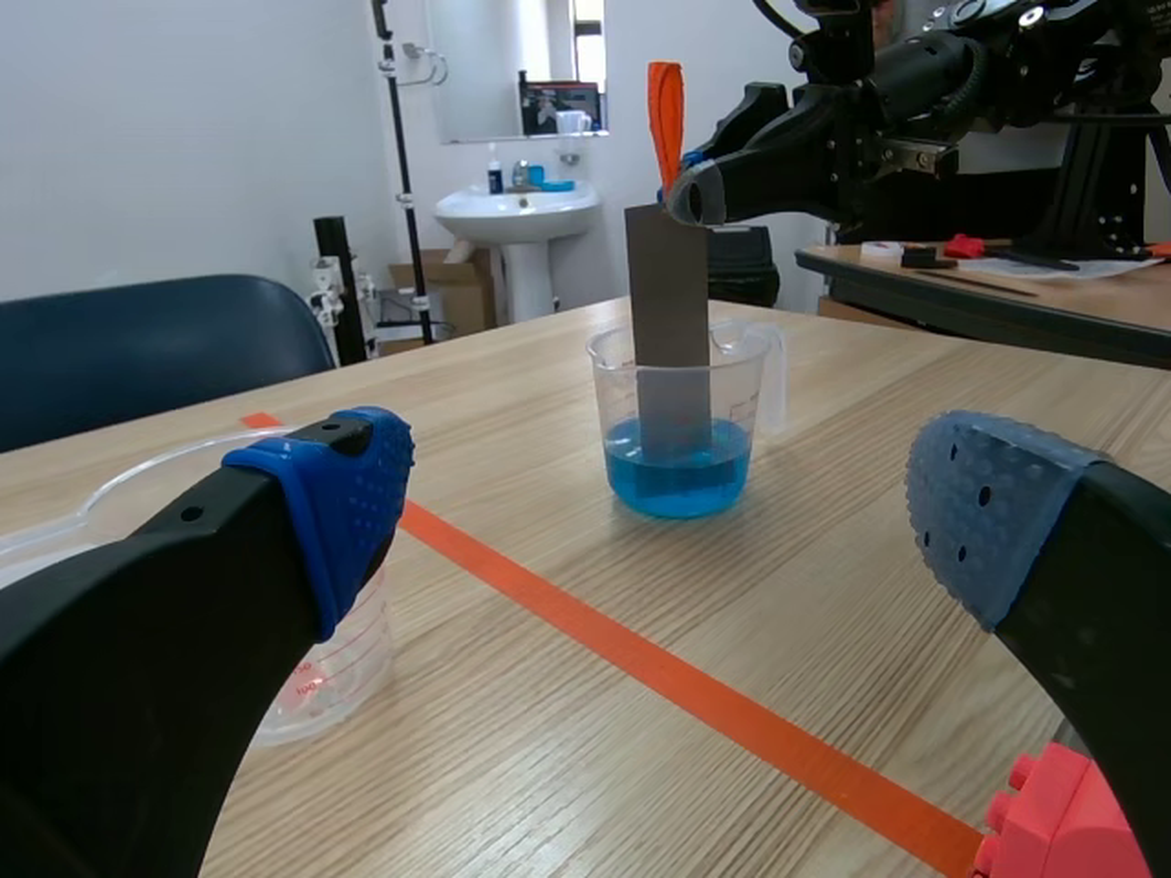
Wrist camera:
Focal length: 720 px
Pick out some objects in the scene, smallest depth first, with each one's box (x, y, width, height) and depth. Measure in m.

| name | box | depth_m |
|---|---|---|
| red toy block | [972, 744, 179, 134] | 0.163 |
| orange tape strip | [401, 501, 582, 377] | 0.199 |
| clear plastic container | [0, 428, 392, 316] | 0.243 |
| clear measuring cup | [589, 320, 198, 198] | 0.353 |
| dark blue chair | [0, 274, 333, 178] | 0.648 |
| cardboard box | [818, 296, 102, 35] | 1.054 |
| black tripod stand | [371, 0, 63, 344] | 1.833 |
| black trash bin | [708, 227, 73, 80] | 2.166 |
| white pedestal sink | [435, 181, 165, 141] | 2.351 |
| cardboard box | [390, 249, 108, 88] | 2.552 |
| wall mirror | [428, 0, 179, 143] | 2.557 |

